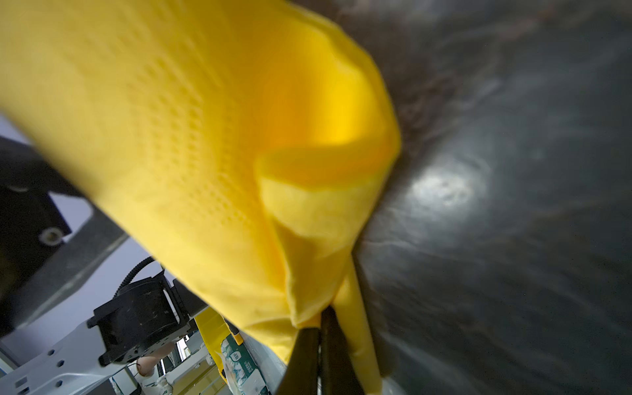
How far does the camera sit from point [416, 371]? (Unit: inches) 2.6
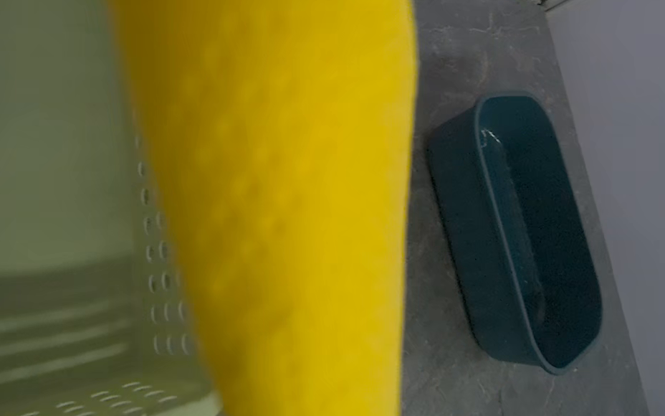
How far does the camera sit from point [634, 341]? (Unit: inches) 29.1
